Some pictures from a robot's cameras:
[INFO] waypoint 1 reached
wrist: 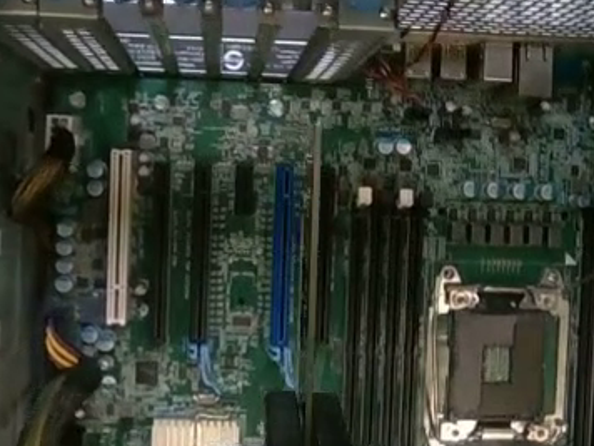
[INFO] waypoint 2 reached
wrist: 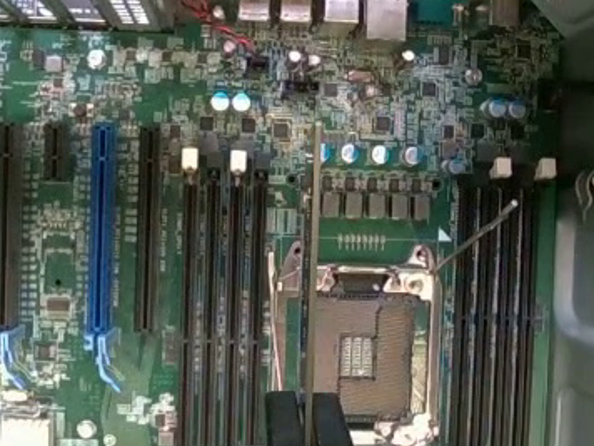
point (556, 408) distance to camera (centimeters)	31
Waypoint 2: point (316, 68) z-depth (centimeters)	29
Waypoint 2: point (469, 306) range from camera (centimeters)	31
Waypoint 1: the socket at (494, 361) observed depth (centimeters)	35
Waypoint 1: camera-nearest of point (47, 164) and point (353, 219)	point (47, 164)
